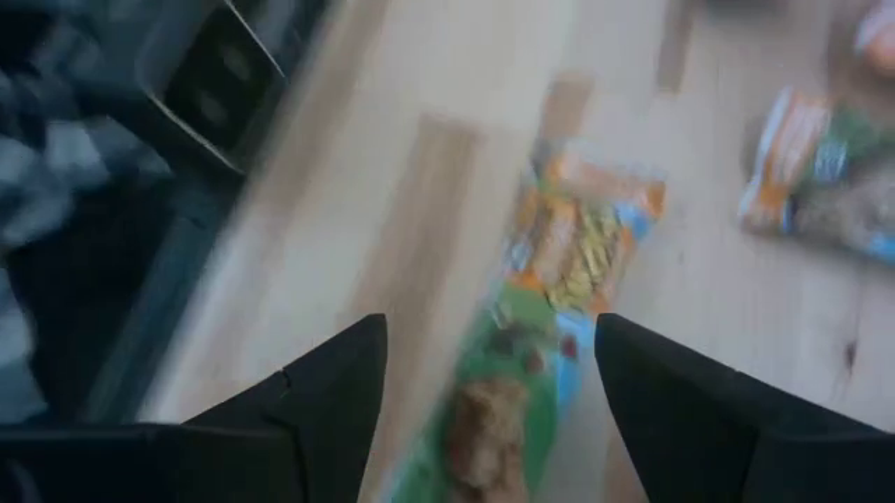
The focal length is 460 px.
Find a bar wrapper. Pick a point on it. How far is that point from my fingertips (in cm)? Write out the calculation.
Where the fingertips would meet: pixel (492, 333), depth ≈ 10.9 cm
Bar wrapper: pixel (589, 210), depth ≈ 13.5 cm
Forward = object depth − fingertip depth = 13.5 − 10.9 = 2.6 cm
Right of the fingertips ≈ 3.1 cm
Down from the fingertips ≈ -3.2 cm
Straight-line distance = √(forward² + right² + down²) = √(2.6² + 3.1² + (-3.2)²) = 5.2 cm
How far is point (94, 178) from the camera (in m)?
0.184
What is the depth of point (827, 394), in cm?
12.3
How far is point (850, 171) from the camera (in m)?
0.128
